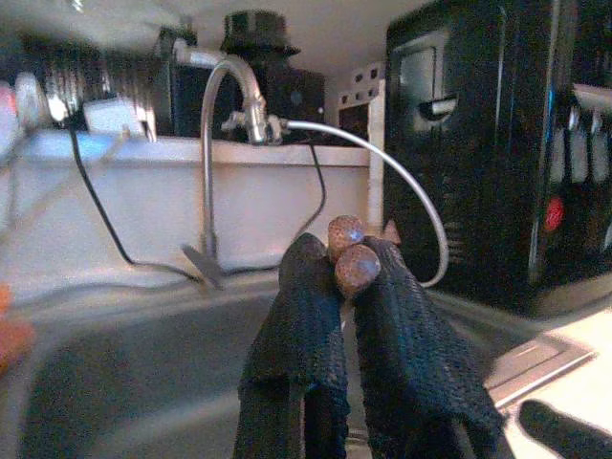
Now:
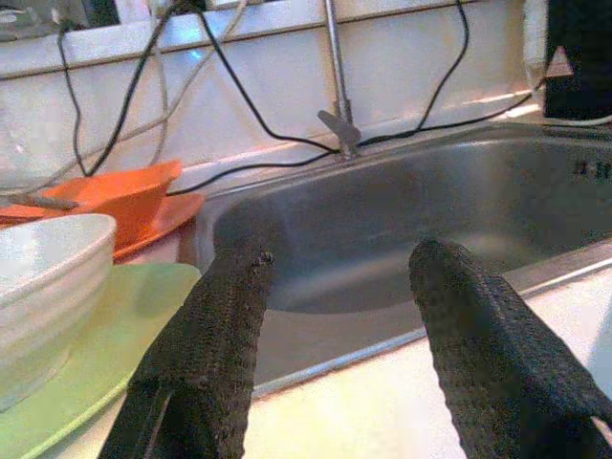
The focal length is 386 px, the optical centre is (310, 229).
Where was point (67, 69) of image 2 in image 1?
out of view
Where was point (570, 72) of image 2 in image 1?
[398, 240]
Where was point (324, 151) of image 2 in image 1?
[185, 277]
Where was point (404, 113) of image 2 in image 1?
[269, 248]
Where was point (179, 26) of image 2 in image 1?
[48, 142]
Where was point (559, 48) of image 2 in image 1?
[391, 220]
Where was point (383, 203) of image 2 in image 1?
[237, 338]
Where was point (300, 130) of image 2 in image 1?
[163, 256]
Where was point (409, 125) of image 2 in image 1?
[273, 260]
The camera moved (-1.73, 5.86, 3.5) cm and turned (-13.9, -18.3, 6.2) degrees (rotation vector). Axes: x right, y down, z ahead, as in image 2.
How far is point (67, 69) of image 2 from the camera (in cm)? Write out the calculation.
In image 1: out of view, so can't triangulate
Estimated depth ~ 49.0 cm
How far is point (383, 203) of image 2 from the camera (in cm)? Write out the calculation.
In image 1: (237, 338)
Lens distortion: small
With the camera's turn undone = (237, 338) rotated by (13.9, 18.3, -6.2) degrees = (369, 241)
Disparity in y = 241 - 203 = 38 px
Pixels from centre = 241 - 229 = 12 px
Depth = (focal length * move down - pixels from centre * move ahead) / disparity = (386 * 5.86 - 12 * 3.5) / 38 = (2261.96 - 42) / 38 = 2219.96 / 38 = 58.4 cm
